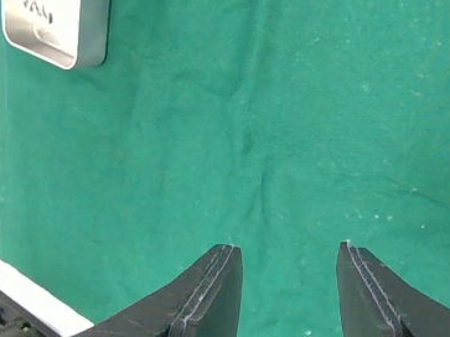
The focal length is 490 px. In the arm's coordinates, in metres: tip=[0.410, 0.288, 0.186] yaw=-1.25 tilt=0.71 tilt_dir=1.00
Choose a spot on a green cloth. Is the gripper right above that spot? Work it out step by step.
Green cloth: pixel (420, 77)
Going straight down, the gripper lands at: (421, 135)
Gap right in the picture ≈ -0.003 m
Gap up in the picture ≈ 0.035 m
Picture right, in the arm's axes = (cos(yaw), sin(yaw)) = (cos(-1.25), sin(-1.25)) = (0.315, -0.949)
Picture up, in the arm's axes = (-sin(yaw), cos(yaw)) = (0.949, 0.315)
Move = gap right × picture right + gap up × picture up = -0.003 × (0.315, -0.949) + 0.035 × (0.949, 0.315) = (0.032, 0.014) m
Goal = tip + move = (0.410, 0.288) + (0.032, 0.014) = (0.442, 0.302) m
Length of the move = √(0.032² + 0.014²) = 0.035 m
Lined up (within 0.02 m)? 0.035 ≥ 0.02, so no
